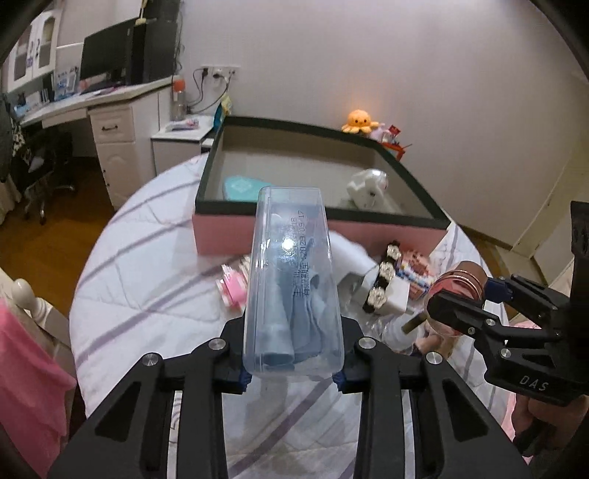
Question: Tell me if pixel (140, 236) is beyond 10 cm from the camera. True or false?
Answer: true

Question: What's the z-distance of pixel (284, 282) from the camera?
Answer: Looks like 7.6 cm.

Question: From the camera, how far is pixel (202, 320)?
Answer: Approximately 15.4 cm.

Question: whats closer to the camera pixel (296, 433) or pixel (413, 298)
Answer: Pixel (296, 433) is nearer.

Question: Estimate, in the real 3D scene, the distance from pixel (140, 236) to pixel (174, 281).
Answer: They're about 6.9 cm apart.

